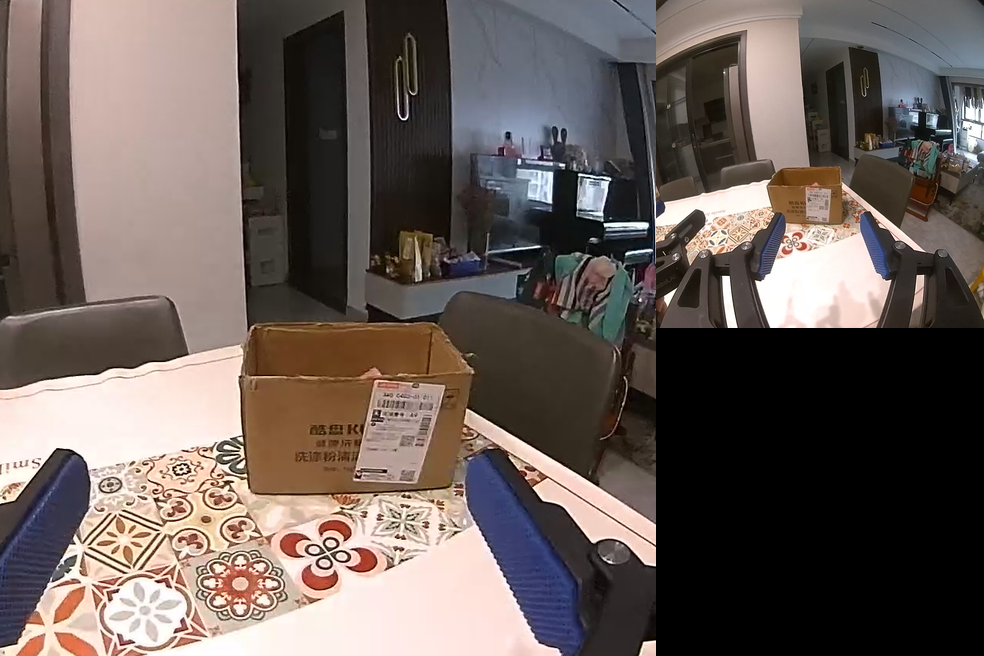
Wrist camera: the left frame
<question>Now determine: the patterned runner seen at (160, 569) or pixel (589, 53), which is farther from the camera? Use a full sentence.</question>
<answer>Between the patterned runner seen at (160, 569) and pixel (589, 53), the one lying at greater depth is pixel (589, 53).</answer>
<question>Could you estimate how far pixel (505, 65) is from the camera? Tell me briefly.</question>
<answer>Measured from the camera, pixel (505, 65) is 3048 millimetres away.</answer>
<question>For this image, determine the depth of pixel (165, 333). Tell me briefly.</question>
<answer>The range from the camera to pixel (165, 333) is 857 millimetres.</answer>
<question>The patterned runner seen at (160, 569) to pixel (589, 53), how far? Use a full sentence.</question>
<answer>Between the patterned runner seen at (160, 569) and pixel (589, 53), the distance is 4991 millimetres.</answer>
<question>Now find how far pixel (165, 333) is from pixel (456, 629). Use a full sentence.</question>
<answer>Pixel (165, 333) lies at a distance from pixel (456, 629) of about 712 millimetres.</answer>
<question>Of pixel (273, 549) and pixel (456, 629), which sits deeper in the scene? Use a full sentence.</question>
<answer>Looking at pixel (273, 549) and pixel (456, 629), the one further back is pixel (273, 549).</answer>
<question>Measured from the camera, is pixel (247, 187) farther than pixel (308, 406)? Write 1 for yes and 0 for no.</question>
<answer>1</answer>
